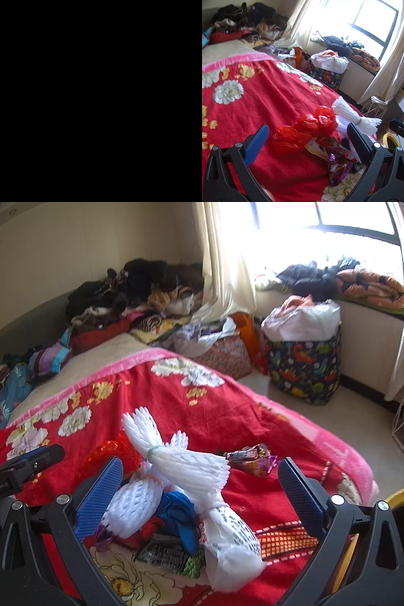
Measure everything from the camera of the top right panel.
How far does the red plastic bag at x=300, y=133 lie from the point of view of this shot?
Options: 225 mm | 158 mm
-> 158 mm
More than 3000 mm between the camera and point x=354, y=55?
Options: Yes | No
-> No
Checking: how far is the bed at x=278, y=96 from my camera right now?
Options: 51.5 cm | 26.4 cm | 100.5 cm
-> 26.4 cm
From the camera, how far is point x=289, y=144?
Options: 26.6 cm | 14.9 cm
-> 14.9 cm
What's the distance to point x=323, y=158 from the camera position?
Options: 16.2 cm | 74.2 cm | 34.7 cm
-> 16.2 cm
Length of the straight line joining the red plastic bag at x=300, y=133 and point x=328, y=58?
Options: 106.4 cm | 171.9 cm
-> 106.4 cm
